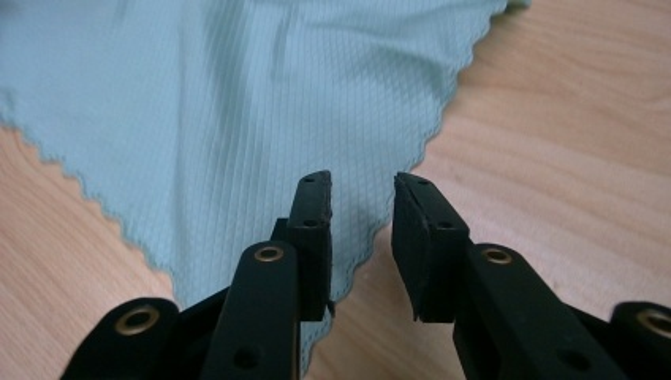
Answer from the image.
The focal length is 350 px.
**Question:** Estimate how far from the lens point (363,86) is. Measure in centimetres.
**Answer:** roughly 14.6 centimetres

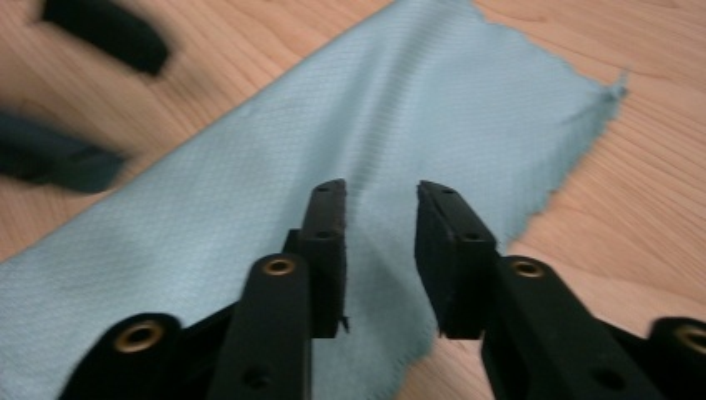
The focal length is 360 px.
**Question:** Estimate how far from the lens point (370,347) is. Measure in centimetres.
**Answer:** roughly 11.2 centimetres

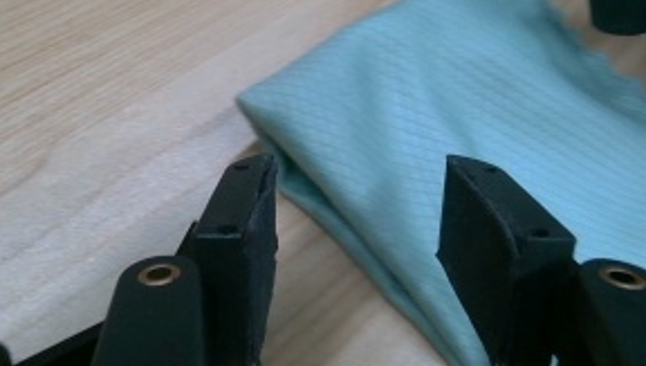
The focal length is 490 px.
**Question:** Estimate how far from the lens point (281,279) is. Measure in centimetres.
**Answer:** roughly 12.3 centimetres

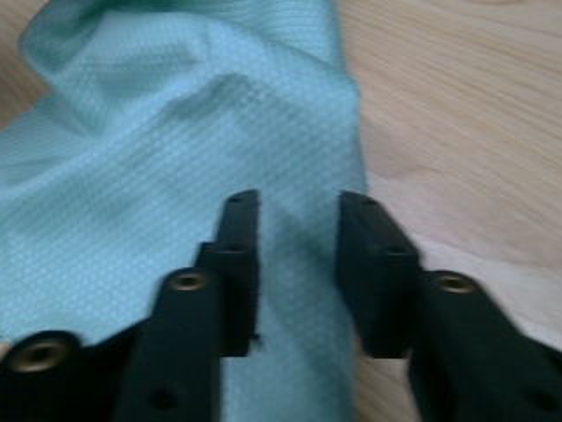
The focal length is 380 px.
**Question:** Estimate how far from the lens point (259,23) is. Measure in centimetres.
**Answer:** roughly 16.8 centimetres

